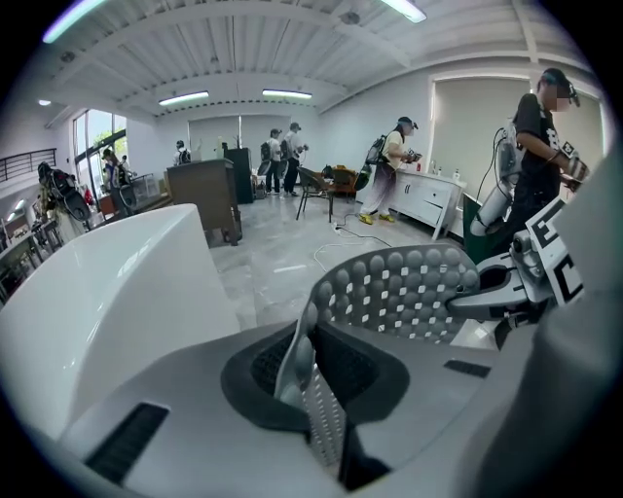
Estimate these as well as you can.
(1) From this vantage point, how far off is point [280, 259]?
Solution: 1.11 m
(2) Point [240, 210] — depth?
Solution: 2.19 m
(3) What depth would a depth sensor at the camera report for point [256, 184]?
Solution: 2.88 m
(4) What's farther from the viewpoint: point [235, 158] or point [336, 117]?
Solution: Point [336, 117]
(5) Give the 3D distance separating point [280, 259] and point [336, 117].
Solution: 4.32 m
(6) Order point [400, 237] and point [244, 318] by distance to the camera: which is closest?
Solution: Point [244, 318]
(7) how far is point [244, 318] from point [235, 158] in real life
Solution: 2.61 m
